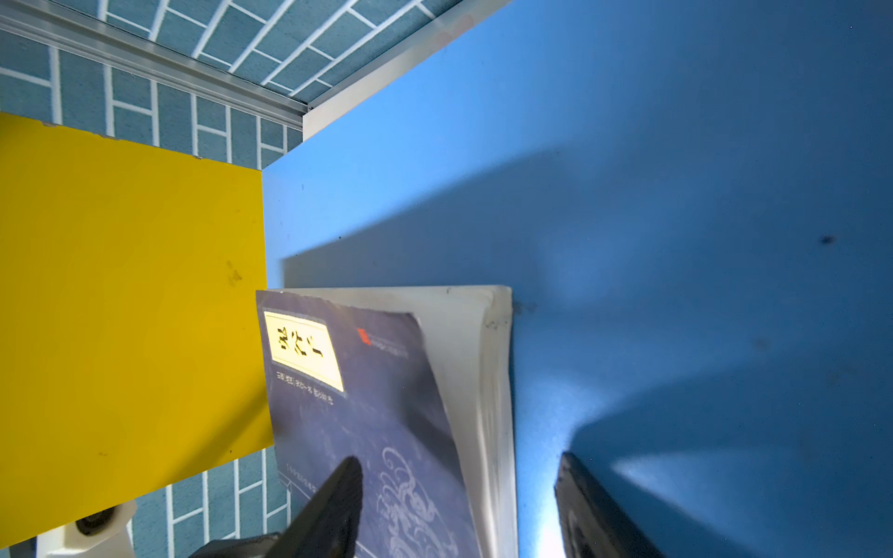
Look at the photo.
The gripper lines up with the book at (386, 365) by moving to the left.
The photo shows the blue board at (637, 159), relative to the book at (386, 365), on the right.
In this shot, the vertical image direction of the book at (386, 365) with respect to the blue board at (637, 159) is down.
